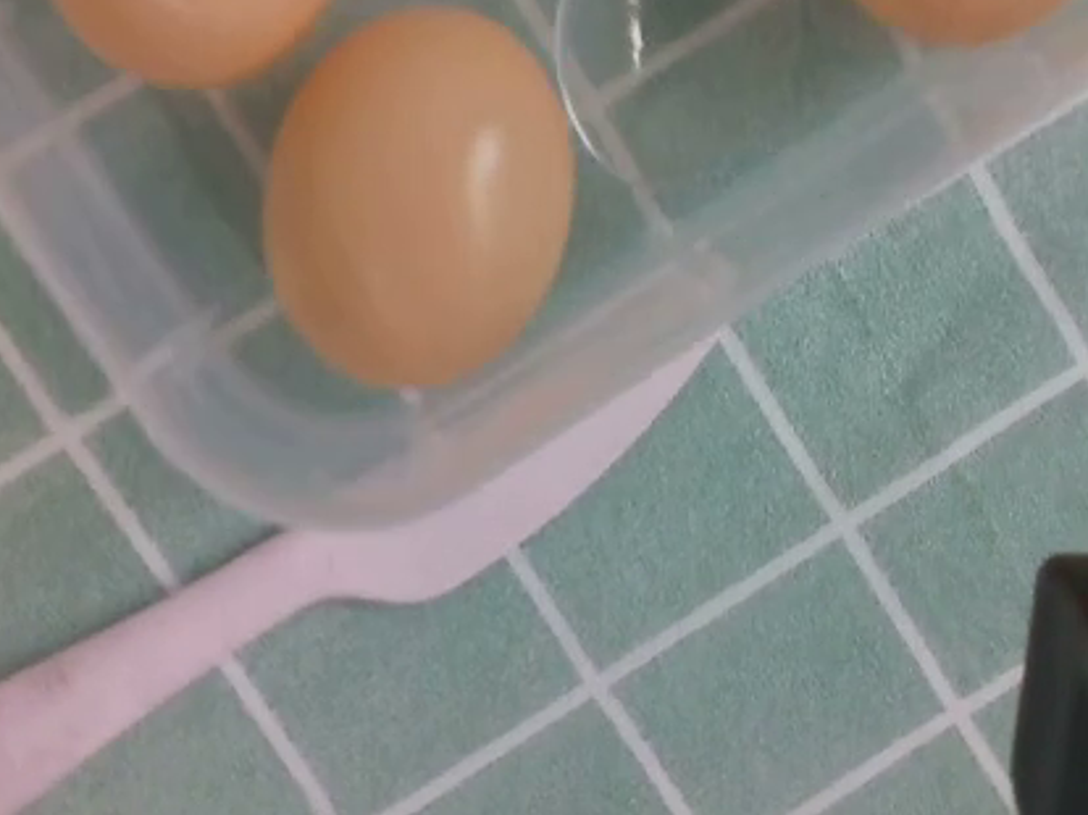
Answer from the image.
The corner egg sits 8 inches from the camera.
